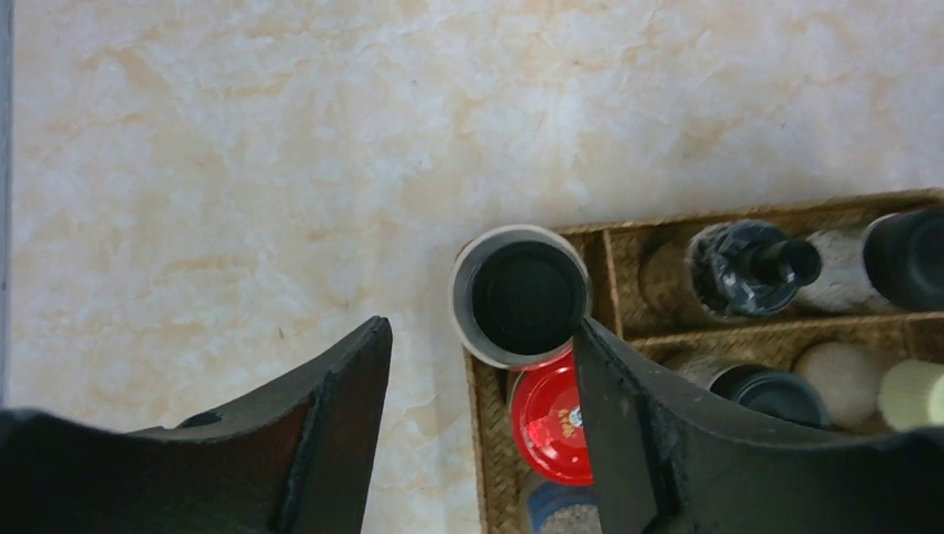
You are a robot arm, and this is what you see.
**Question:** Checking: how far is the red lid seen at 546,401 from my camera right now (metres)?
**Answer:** approx. 0.240 m

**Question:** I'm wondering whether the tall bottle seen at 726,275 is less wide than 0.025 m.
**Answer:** no

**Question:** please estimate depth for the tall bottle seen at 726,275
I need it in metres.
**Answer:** approx. 0.274 m

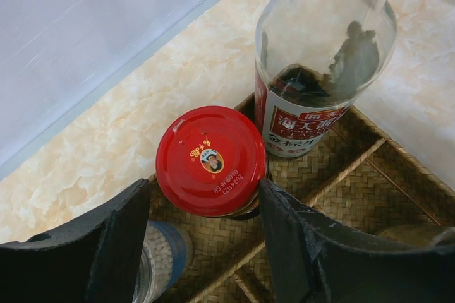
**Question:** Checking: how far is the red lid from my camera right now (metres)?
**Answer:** approx. 0.147 m

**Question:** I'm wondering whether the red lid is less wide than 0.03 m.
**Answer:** no

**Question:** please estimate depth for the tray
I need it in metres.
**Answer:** approx. 0.270 m

